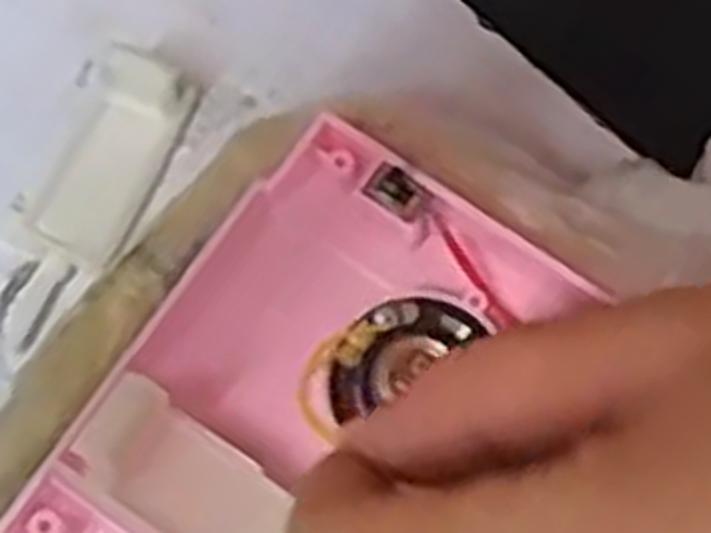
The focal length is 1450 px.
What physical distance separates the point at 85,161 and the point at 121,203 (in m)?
0.011

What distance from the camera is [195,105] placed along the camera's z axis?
28.6 centimetres

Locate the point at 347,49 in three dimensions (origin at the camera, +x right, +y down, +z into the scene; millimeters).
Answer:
(-1, -44, 289)

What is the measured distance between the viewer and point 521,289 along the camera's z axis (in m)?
0.243

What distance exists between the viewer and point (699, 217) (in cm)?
25.0

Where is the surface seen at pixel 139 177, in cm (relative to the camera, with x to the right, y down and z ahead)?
(-4.2, -1.7, 28.2)

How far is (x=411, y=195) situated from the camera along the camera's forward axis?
23.4cm

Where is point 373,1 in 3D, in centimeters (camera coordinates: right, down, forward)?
(0.4, -5.4, 29.1)

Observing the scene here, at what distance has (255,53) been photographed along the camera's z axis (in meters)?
0.289

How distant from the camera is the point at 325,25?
29.0 centimetres

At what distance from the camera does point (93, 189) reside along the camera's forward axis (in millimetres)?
280

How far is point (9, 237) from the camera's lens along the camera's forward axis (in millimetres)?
280

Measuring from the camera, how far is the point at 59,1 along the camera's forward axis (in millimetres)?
295
